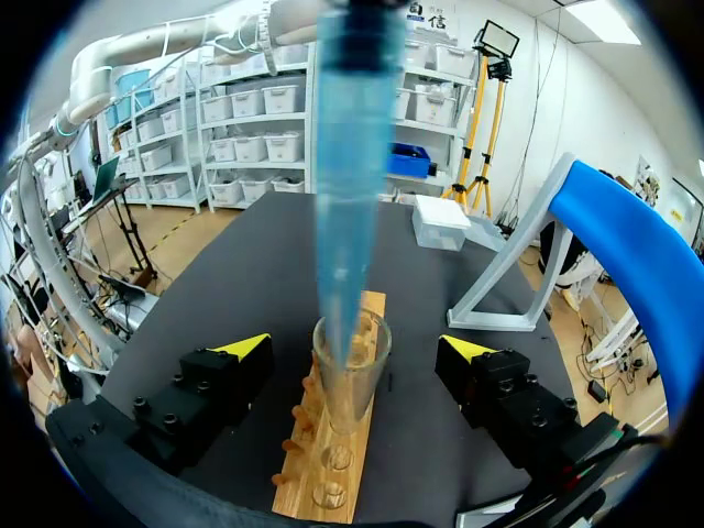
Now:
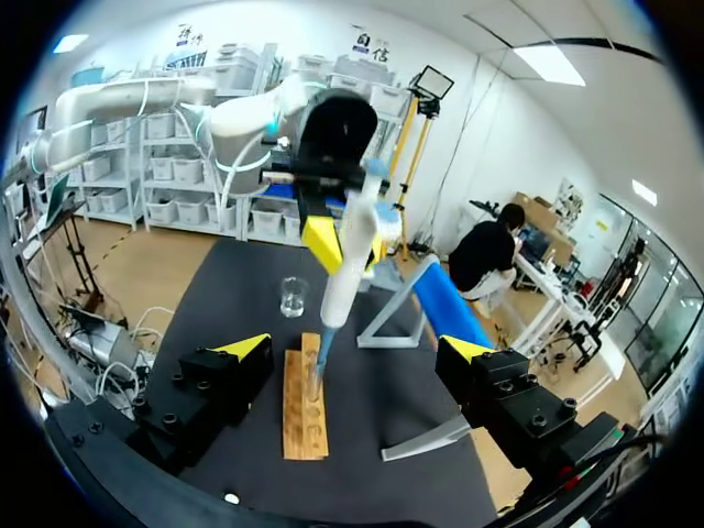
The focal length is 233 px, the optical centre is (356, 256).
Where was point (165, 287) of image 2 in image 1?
hidden
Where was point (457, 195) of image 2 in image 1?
[540, 171]
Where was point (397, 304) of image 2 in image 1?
[522, 243]
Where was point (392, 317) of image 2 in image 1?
[496, 286]
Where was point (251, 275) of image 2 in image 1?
[299, 225]
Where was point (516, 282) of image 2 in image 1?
[601, 273]
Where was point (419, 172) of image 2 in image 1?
[500, 142]
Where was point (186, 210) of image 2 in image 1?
[251, 189]
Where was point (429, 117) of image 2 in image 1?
[502, 80]
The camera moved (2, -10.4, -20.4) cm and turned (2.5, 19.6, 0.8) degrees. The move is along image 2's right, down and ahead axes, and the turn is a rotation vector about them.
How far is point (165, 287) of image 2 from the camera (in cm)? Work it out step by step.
Same point in image 1: hidden, so can't triangulate
Depth ~ 130.3 cm
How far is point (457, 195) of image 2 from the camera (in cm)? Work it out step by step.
Same point in image 1: (540, 171)
Lens distortion: too large to triangulate
Depth ~ 261.5 cm
